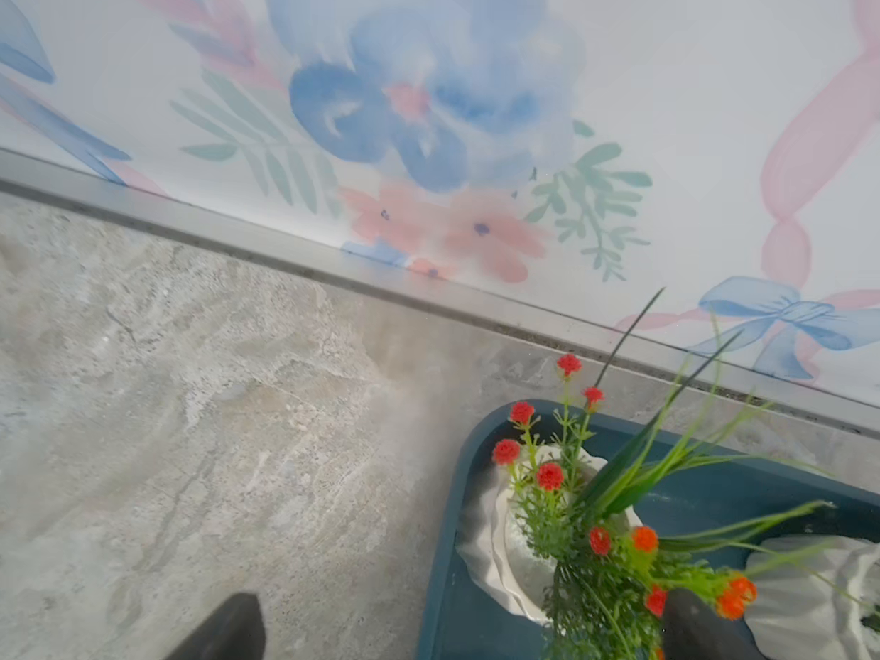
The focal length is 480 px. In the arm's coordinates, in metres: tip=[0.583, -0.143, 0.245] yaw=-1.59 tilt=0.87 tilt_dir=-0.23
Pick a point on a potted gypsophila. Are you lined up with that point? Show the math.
Potted gypsophila: pixel (866, 618)
Where the gripper would land if lowered straight down: (376, 562)
Offset right in the picture ≈ 0.294 m
Offset up in the picture ≈ -0.030 m
Picture right, in the arm's axes = (cos(yaw), sin(yaw)) = (cos(-1.59), sin(-1.59)) = (-0.019, -1.000)
Picture up, in the arm's axes = (-sin(yaw), cos(yaw)) = (1.000, -0.019)
Move = offset right × picture right + offset up × picture up = 0.294 × (-0.019, -1.000) + (-0.030) × (1.000, -0.019) = (-0.036, -0.293) m
Target = tip + move = (0.583, -0.143) + (-0.036, -0.293) = (0.547, -0.436) m
Length of the move = √((-0.036)² + (-0.293)²) = 0.295 m
Lined up (within 0.02 m)? 0.295 ≥ 0.02, so no
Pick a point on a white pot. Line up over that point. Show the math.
White pot: pixel (810, 632)
Where the gripper would land if lowered straight down: (376, 562)
Offset right in the picture ≈ 0.262 m
Offset up in the picture ≈ -0.038 m
Picture right, in the arm's axes = (cos(yaw), sin(yaw)) = (cos(-1.59), sin(-1.59)) = (-0.019, -1.000)
Picture up, in the arm's axes = (-sin(yaw), cos(yaw)) = (1.000, -0.019)
Move = offset right × picture right + offset up × picture up = 0.262 × (-0.019, -1.000) + (-0.038) × (1.000, -0.019) = (-0.043, -0.261) m
Target = tip + move = (0.583, -0.143) + (-0.043, -0.261) = (0.540, -0.404) m
Length of the move = √((-0.043)² + (-0.261)²) = 0.265 m
Already lined up (within 0.02 m)? 0.265 ≥ 0.02, so no
